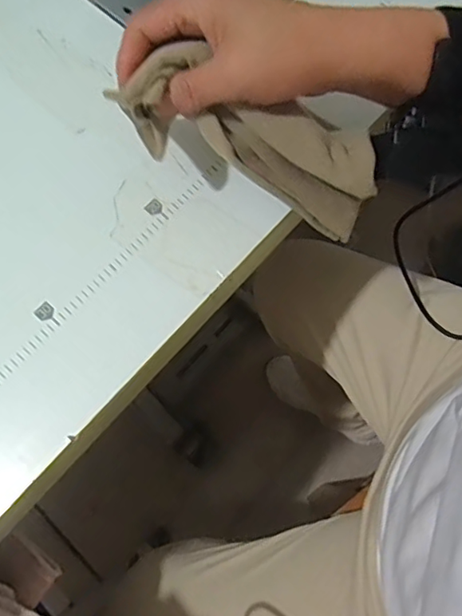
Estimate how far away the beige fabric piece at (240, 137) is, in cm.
33.0
